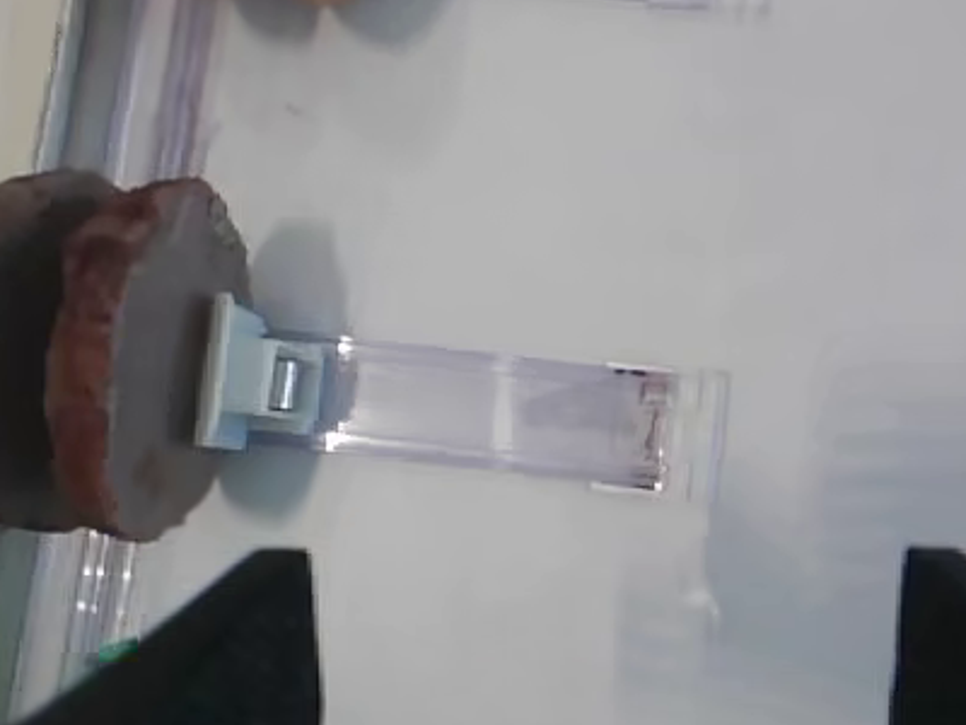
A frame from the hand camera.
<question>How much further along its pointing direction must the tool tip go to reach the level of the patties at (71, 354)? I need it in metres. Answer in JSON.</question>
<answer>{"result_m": 0.131}</answer>
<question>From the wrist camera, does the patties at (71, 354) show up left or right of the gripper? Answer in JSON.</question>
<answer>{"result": "left"}</answer>
